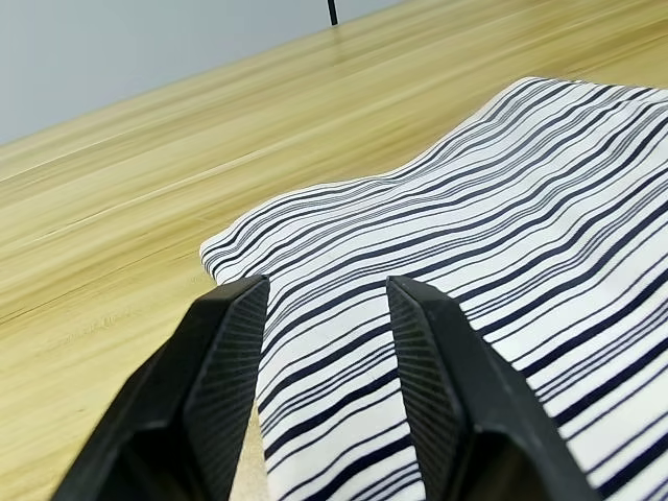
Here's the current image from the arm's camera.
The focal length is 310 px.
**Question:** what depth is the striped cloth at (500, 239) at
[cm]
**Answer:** 17.1

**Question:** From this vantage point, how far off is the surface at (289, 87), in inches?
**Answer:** 18.7

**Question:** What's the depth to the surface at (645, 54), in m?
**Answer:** 0.301

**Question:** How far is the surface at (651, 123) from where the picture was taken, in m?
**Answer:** 0.189

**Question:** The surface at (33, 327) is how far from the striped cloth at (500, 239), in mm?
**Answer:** 298

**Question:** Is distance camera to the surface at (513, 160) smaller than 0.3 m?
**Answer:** yes

